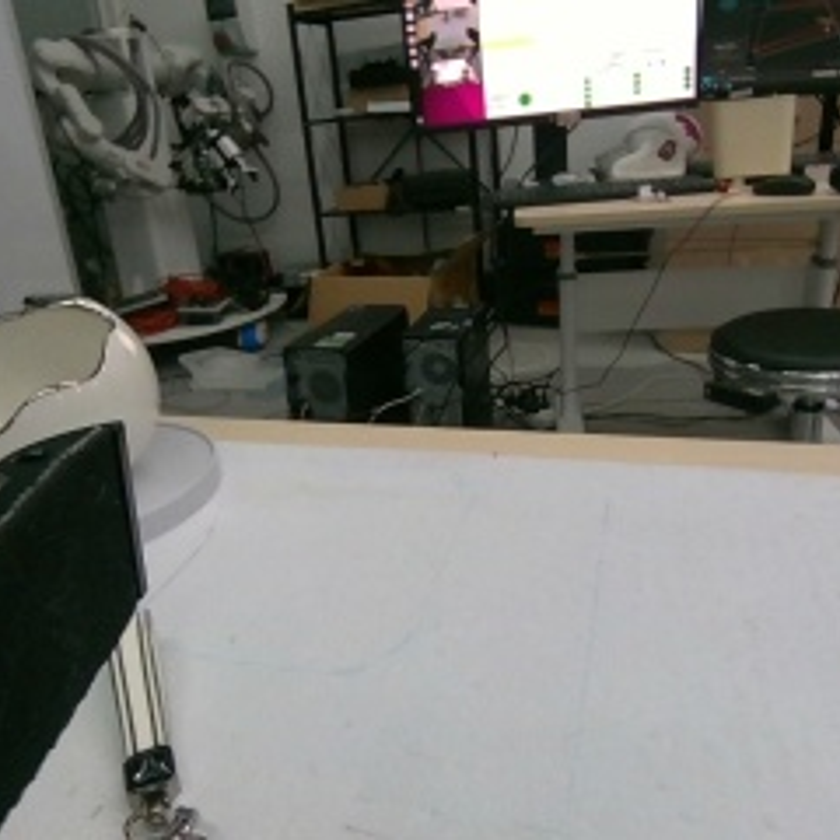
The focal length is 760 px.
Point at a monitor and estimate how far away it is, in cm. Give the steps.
Pixel: (516, 61)
Opposite edges: (411, 64), (694, 64)
Size in the image = 694 - 411 = 283 px
True size: about 58.9 cm
Distance = focal length * true size / size in the image = 760 * 58.9 / 283 = 158.2 cm
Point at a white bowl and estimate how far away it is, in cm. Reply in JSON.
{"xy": [68, 355], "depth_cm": 44.8}
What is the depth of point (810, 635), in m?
0.29
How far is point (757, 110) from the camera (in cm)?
150.1
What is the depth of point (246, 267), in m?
3.32
